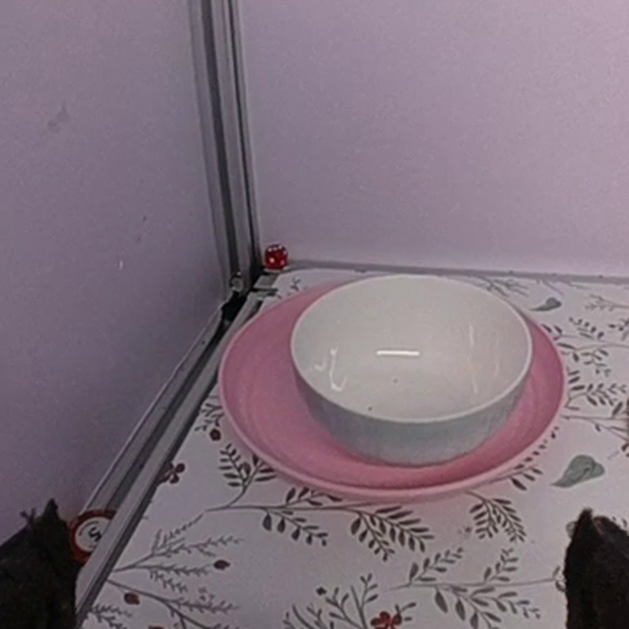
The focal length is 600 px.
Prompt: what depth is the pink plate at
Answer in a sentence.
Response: The depth is 31 centimeters.

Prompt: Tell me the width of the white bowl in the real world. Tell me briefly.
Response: About 11 centimeters across.

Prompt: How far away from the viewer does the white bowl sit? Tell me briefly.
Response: Approximately 33 centimeters.

